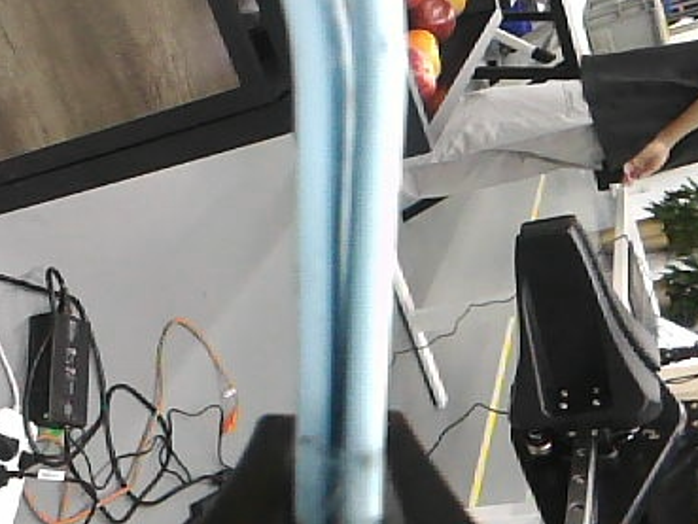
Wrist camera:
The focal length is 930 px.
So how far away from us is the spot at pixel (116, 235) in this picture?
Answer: 5.8 feet.
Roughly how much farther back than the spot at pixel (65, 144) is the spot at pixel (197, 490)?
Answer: I'd say 1.9 feet.
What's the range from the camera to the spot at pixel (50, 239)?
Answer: Roughly 5.2 feet.
